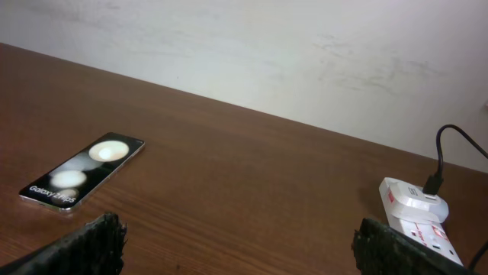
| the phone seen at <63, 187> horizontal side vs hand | left |
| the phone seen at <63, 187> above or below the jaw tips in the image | above |
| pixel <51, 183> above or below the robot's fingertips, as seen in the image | above |
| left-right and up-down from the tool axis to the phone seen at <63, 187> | left: 0.223 m and down: 0.113 m |
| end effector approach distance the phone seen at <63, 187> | 0.178 m |
